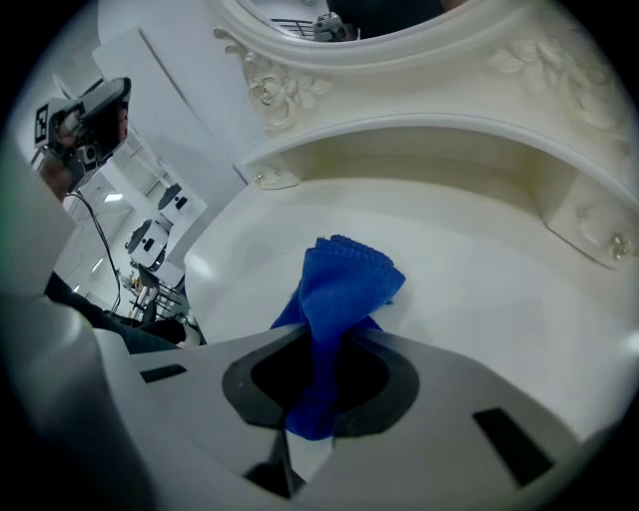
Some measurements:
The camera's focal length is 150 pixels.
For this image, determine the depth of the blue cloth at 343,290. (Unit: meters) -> I'd say 0.097 m.
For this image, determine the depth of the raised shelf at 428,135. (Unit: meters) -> I'd say 0.159 m.
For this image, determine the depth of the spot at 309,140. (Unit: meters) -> I'd say 0.171 m.
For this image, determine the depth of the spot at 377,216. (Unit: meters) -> I'd say 0.167 m.
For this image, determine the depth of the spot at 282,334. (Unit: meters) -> I'd say 0.082 m.
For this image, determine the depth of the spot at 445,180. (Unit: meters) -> I'd say 0.152 m.
